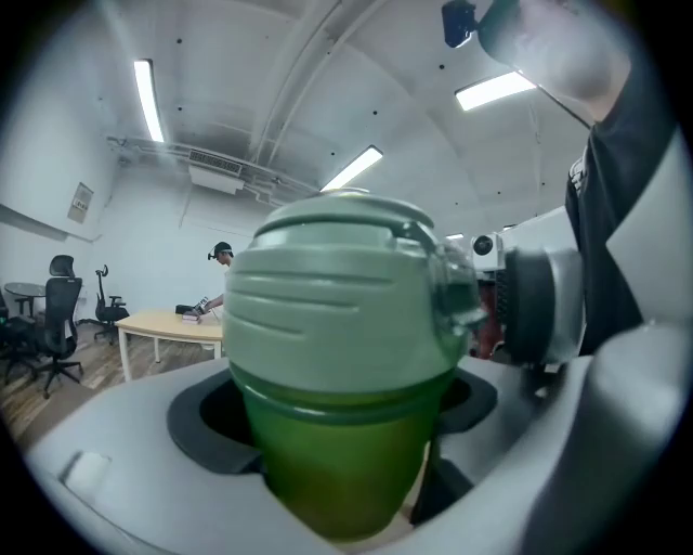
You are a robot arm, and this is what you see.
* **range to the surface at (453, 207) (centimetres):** 356
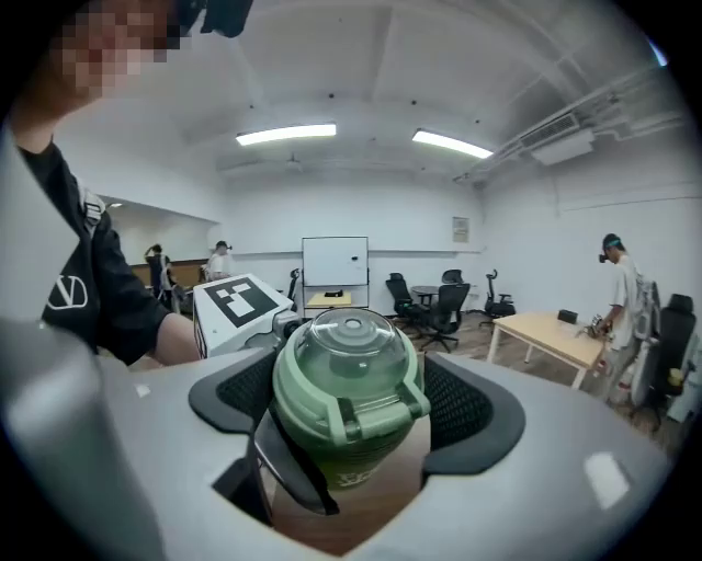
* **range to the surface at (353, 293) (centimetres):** 324
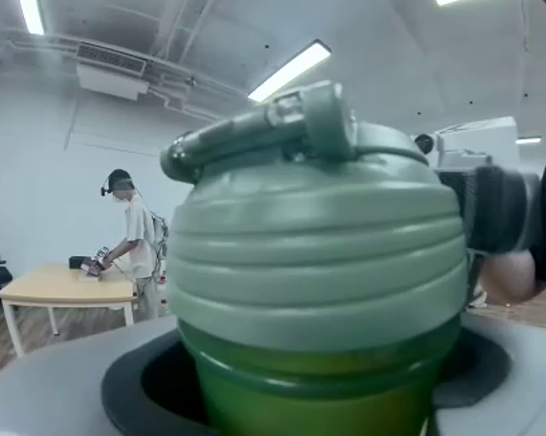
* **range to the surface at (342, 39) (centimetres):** 195
